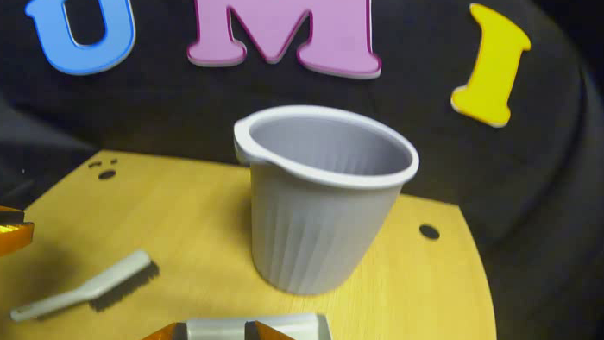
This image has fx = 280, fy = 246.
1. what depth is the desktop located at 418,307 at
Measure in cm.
38.5
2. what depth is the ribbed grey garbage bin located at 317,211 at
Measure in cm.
29.3
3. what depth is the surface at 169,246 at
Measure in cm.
43.0
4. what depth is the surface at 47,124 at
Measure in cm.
56.1
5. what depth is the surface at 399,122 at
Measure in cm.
54.0
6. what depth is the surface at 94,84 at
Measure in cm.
50.9
